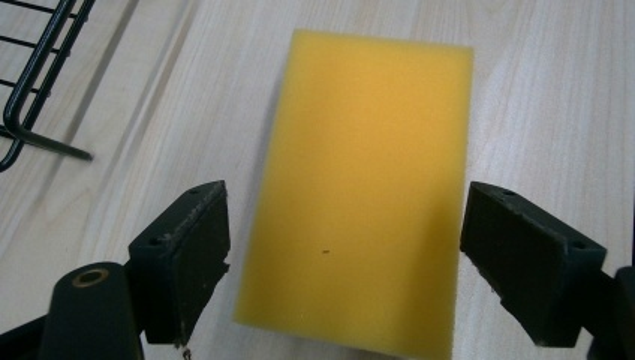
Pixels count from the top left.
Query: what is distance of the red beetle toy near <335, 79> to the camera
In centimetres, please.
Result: I can't tell, because I don't see any red beetle toy.
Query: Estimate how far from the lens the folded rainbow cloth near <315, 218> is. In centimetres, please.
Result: I can't see the folded rainbow cloth here.
